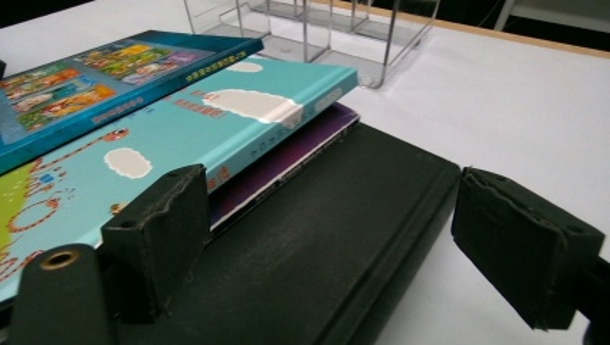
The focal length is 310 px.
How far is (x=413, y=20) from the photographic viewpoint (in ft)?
0.935

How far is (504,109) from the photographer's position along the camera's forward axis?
0.843ft

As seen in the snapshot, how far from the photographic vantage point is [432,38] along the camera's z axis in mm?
355

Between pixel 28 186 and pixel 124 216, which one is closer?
pixel 124 216

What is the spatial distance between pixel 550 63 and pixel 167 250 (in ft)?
1.264

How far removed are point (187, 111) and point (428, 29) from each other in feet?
0.954

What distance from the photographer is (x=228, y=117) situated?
0.152 m

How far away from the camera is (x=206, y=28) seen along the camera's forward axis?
0.379 m

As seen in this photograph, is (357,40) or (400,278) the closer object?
(400,278)

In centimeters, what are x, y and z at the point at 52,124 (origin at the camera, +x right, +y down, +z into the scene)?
(-13.9, -2.6, 17.1)

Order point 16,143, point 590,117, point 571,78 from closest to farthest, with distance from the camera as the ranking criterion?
point 16,143 → point 590,117 → point 571,78

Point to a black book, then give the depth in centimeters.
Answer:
(324, 243), 13.1 centimeters

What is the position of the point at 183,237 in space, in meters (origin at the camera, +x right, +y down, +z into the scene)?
(-0.030, 0.016, 0.078)

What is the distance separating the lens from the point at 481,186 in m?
0.082

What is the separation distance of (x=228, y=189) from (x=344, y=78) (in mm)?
81

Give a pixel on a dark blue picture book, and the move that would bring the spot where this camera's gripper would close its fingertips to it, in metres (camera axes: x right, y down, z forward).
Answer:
[108, 71], offset (-0.161, -0.085, 0.129)

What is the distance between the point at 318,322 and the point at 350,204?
2.13 inches

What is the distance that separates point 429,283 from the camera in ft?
0.513

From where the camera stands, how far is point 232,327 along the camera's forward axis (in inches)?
4.30

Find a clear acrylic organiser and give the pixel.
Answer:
(324,28)
